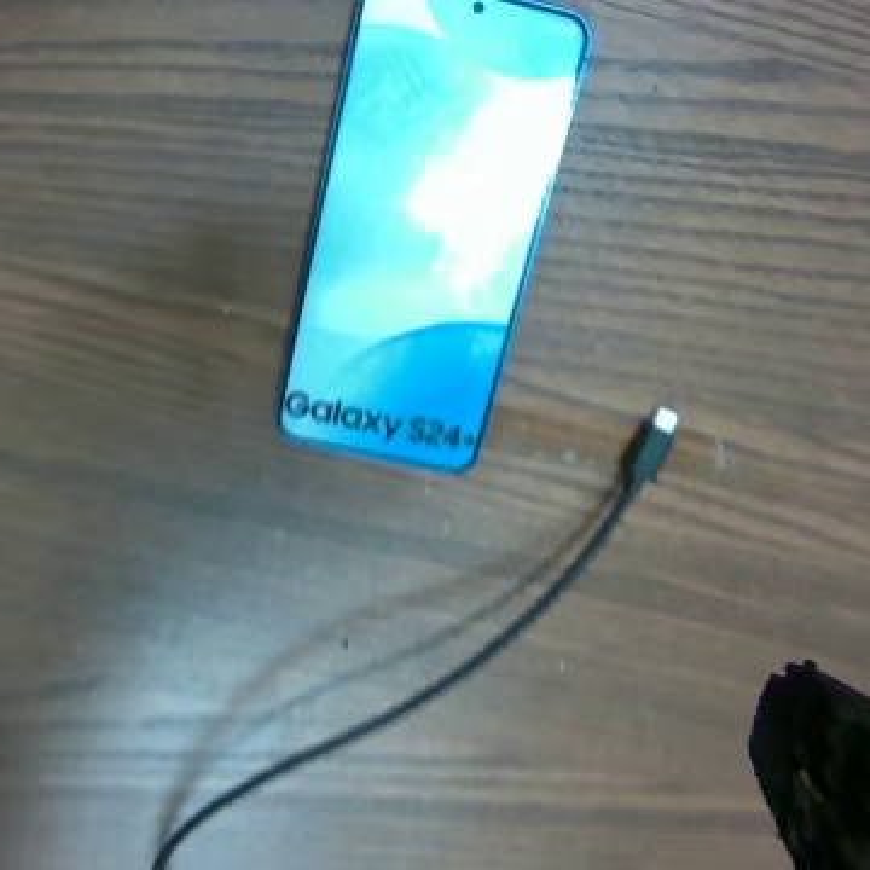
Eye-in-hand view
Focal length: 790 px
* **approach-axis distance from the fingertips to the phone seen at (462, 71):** 205 millimeters
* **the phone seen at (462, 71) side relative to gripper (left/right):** right
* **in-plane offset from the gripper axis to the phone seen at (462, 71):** 36 millimeters right, 67 millimeters up
